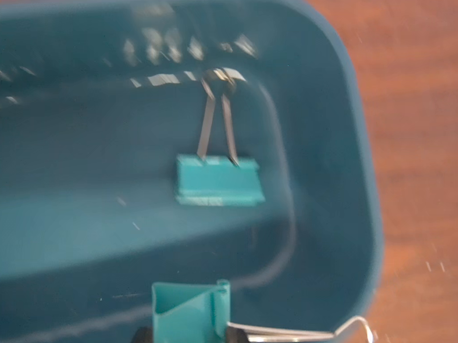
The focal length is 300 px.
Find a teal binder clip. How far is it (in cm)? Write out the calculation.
Position in the image: (218, 181)
Opposite edges: (220, 205), (222, 69)
Size in pixels = sqrt((222 - 220)**2 + (205 - 69)**2) = 136 px
Physical size ~ 8.3 cm
Distance from the camera = focal length * physical size / size in pixels = 300 * 8.3 / 136 = 18.3 cm
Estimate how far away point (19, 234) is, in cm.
17.4
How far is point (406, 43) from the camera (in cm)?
23.1
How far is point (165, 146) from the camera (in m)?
0.190
